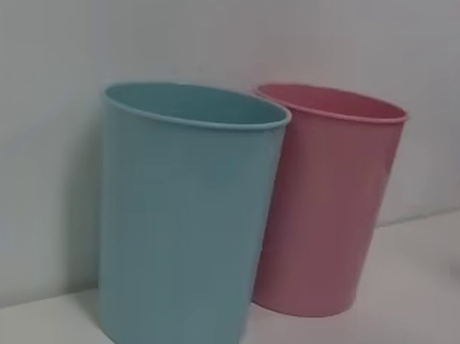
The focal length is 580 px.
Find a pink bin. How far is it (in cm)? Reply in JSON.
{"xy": [328, 208], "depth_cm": 56.6}
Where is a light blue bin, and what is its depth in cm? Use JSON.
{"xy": [180, 223], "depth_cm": 46.1}
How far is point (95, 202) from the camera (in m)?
0.584
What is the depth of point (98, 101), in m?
0.539
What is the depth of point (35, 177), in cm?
53.4
